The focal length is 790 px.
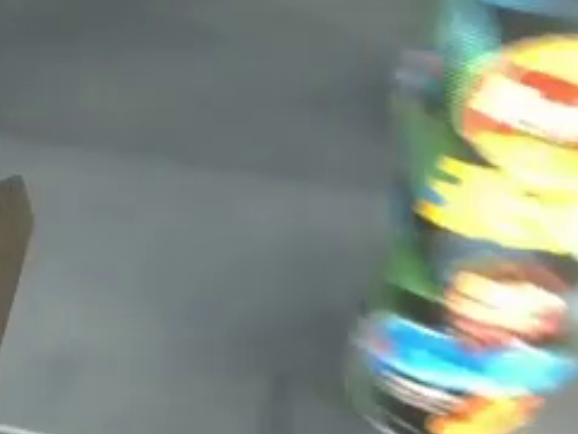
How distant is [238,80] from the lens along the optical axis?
1.267ft

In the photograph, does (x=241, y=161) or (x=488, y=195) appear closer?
(x=488, y=195)

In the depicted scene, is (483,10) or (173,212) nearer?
(483,10)

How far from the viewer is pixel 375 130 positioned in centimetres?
37.1

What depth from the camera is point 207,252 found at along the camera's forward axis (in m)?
0.316

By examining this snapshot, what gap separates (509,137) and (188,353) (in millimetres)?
165

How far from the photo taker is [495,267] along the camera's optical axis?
0.616 ft

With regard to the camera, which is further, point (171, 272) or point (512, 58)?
point (171, 272)

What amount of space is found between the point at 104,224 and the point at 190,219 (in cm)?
3.5

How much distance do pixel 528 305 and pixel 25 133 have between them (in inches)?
9.58

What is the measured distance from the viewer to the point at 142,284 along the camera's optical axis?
0.304m

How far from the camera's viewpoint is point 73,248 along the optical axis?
12.30 inches

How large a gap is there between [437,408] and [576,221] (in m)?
0.094

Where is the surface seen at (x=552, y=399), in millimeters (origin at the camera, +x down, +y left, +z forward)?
(67, -95, 287)

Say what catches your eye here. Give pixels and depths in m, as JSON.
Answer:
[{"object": "green chip can", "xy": [557, 161], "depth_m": 0.159}]

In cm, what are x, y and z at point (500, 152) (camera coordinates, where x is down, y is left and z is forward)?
(-1.3, -4.2, 16.1)

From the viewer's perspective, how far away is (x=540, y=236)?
0.177 metres

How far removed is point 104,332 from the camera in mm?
289
